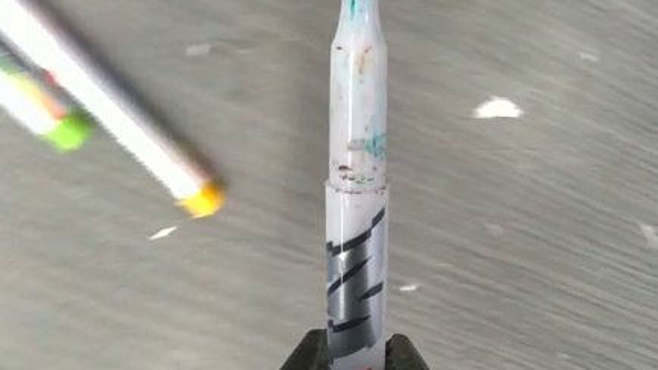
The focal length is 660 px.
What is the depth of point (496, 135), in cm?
18.7
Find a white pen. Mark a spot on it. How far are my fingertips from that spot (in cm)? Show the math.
Where the fingertips would meet: at (354, 348), depth ≈ 14.9 cm
White pen: at (355, 173), depth ≈ 10.6 cm
Forward = object depth − fingertip depth = 10.6 − 14.9 = -4.3 cm
Right of the fingertips ≈ 0.1 cm
Down from the fingertips ≈ -3.3 cm
Distance = √(forward² + right² + down²) = √((-4.3)² + 0.1² + (-3.3)²) = 5.4 cm
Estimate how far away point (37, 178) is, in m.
0.193
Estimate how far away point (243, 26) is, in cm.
17.1
